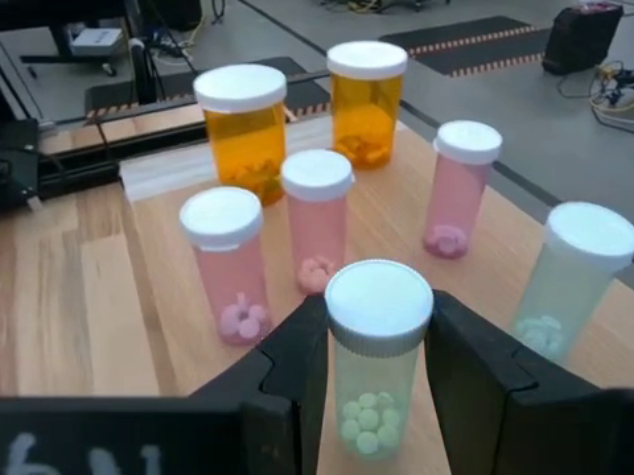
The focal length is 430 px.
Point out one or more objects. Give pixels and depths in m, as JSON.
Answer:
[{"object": "white cap", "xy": [378, 302], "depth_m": 0.101}]

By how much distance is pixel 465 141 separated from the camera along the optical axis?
0.174 metres

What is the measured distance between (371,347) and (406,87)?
295.3 centimetres

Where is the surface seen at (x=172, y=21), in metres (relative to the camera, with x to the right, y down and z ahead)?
(-1.164, -1.742, 3.470)

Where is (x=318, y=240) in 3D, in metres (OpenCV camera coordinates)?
(0.001, 0.001, 0.171)

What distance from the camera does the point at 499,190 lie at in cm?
192.3

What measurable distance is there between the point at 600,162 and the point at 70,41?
3301 millimetres

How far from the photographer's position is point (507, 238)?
21.8 cm

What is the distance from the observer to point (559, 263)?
0.134 meters

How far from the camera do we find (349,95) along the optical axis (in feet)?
0.797

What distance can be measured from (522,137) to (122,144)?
7.411 feet

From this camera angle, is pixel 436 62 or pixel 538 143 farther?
pixel 436 62

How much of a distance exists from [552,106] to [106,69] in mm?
2894

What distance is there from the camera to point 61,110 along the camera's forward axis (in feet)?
8.279

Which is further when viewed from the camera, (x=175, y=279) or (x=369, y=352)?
(x=175, y=279)

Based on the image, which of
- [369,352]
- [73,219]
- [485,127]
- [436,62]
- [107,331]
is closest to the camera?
[369,352]

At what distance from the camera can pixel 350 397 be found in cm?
11.6

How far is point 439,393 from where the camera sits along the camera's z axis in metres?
0.088
